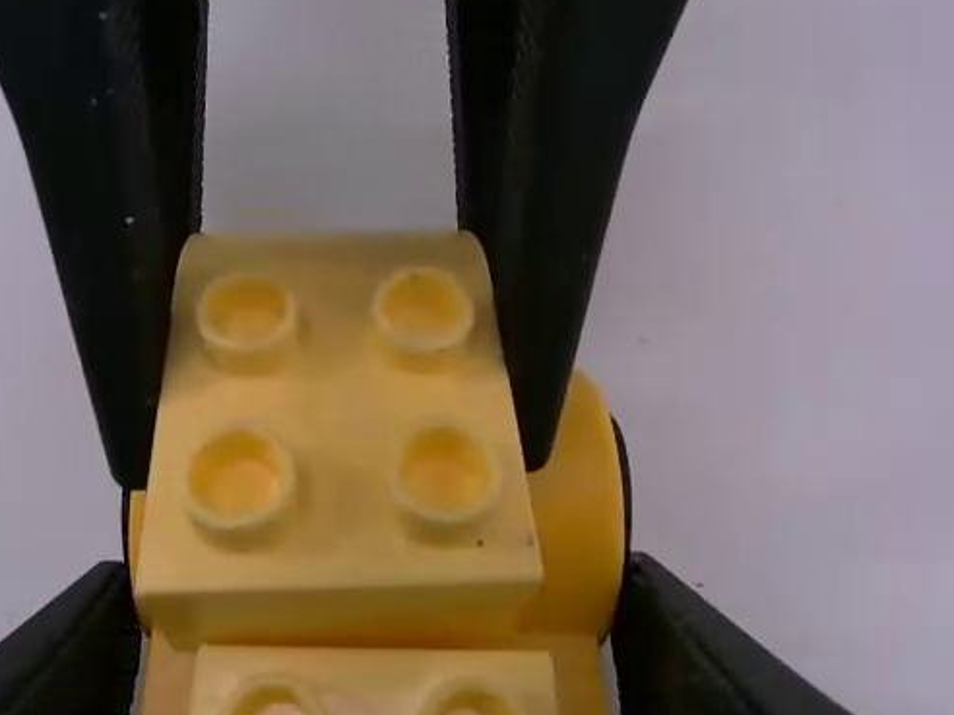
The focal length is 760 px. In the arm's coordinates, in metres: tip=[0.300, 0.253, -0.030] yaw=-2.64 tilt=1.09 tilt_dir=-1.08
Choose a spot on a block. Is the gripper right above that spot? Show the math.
Block: pixel (338, 498)
Going straight down, the gripper lands at: (370, 603)
Gap right in the picture ≈ -0.002 m
Gap up in the picture ≈ -0.002 m
Picture right, in the arm's axes = (cos(yaw), sin(yaw)) = (cos(-2.64), sin(-2.64)) = (-0.877, -0.481)
Picture up, in the arm's axes = (-sin(yaw), cos(yaw)) = (0.481, -0.877)
Move = gap right · picture right + gap up · picture up = -0.002 · (-0.877, -0.481) + (-0.002) · (0.481, -0.877) = (0.001, 0.003) m
Goal = tip + move = (0.300, 0.253) + (0.001, 0.003) = (0.301, 0.256) m
Length of the move = √(0.001² + 0.003²) = 0.003 m
Lined up (within 0.02 m)? 0.003 < 0.02, so yes
